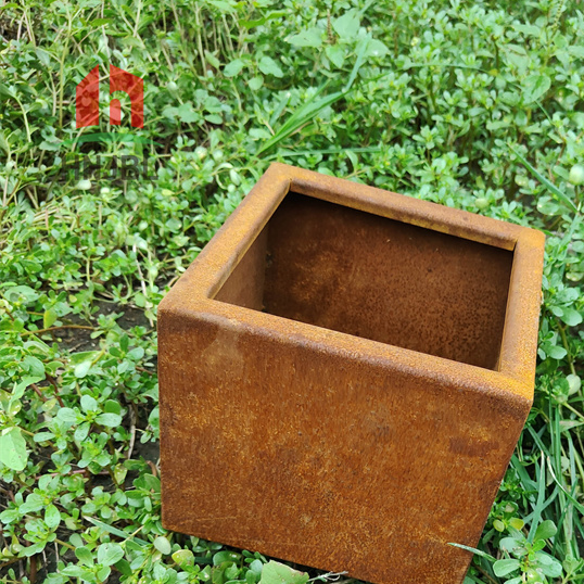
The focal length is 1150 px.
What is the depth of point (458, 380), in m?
0.593
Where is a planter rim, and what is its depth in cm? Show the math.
Location: (354, 345)
Edges: (204, 248), (536, 313)
Apparent size = sqrt((536 - 204)^2 + (313 - 248)^2) = 338 px
Real size ≈ 19.0 cm
Depth = focal length * real size / apparent size = 1150 * 19.0 / 338 = 64.6 cm
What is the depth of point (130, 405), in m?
0.780
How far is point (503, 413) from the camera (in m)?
0.595
